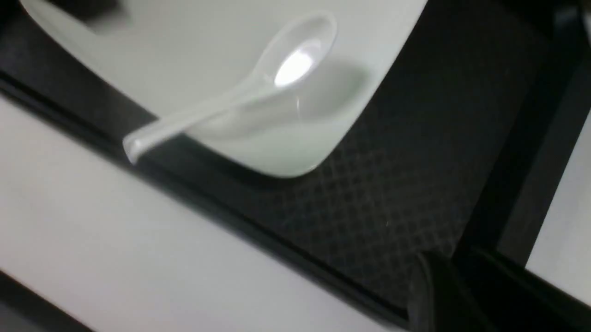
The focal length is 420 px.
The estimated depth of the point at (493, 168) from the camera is 0.33 m.
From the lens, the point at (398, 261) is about 0.30 m away.
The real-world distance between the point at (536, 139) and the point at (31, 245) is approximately 0.36 m.
